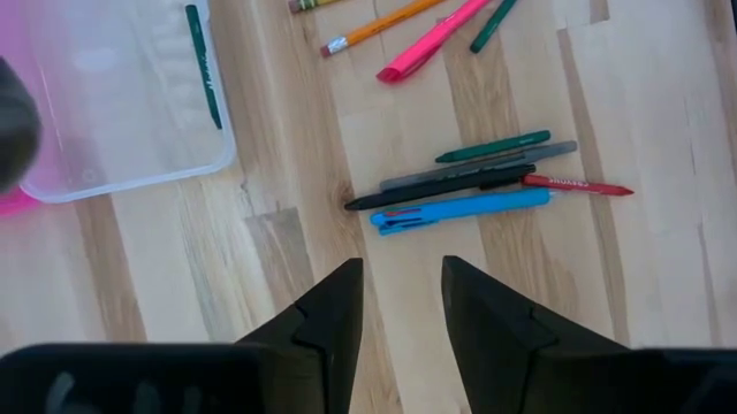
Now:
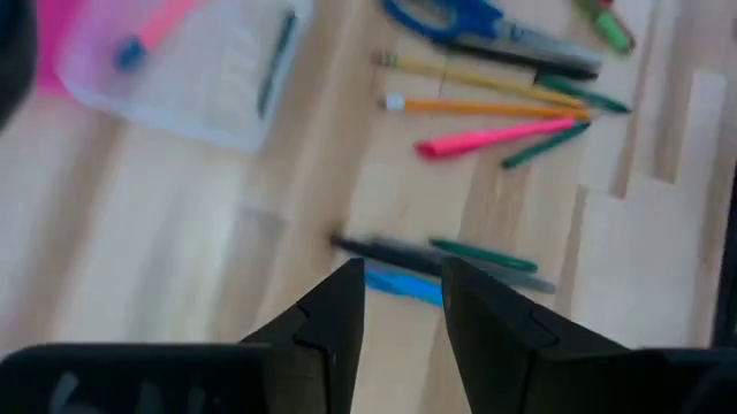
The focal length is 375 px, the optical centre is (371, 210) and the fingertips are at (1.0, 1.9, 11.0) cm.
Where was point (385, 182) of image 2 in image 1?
[366, 126]
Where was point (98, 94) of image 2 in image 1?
[72, 191]
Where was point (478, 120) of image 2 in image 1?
[427, 16]
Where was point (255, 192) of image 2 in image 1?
[255, 198]
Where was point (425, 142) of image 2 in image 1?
[385, 67]
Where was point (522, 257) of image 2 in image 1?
[529, 129]
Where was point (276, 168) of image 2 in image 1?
[263, 166]
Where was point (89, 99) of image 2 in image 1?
[67, 198]
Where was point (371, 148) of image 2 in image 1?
[337, 101]
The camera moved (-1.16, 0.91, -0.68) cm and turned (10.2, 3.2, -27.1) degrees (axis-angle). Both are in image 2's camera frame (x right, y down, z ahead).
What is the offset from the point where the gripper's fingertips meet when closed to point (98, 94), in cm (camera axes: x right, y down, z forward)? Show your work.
Same point in image 1: (72, 191)
Lens distortion: small
Without the rotation = (72, 191) rotated by (-10.2, -3.2, 27.1) degrees = (73, 114)
Disparity in x = 73 - 98 = -25 px
Pixels from centre = 73 - 371 = -298 px
Depth = (focal length * move right - pixels from centre * move ahead) / disparity = (375 * (-1.16) - (-298) * (-0.68)) / (-25) = (-435 - 202.64) / (-25) = -637.64 / (-25) = 25.5 cm
Right of the camera ≈ -18.9 cm
Down from the camera ≈ -8.0 cm
From the fingertips = (right, down, depth) - fingertips = (-18.9, -8.0, 25.5) - (1.0, 1.9, 11.0) = (-19.9, -9.9, 14.5) cm
Between the fingers? no
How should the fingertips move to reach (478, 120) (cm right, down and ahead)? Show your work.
Same point in image 1: (427, 16)
Lens distortion: small, but the parallax is too slight for a reliable depth
Depth by eye ≈ 30.5 cm
Right of the camera = (x - centre x) * depth / focal length = (478 - 371) * 30.5 / 375 = 8.7 cm
Down from the camera = (y - centre y) * depth / focal length = (120 - 210) * 30.5 / 375 = -7.3 cm
From the fingertips = (right, down, depth) - fingertips = (8.7, -7.3, 30.5) - (1.0, 1.9, 11.0) = (7.7, -9.2, 19.5) cm
Between the fingers? no
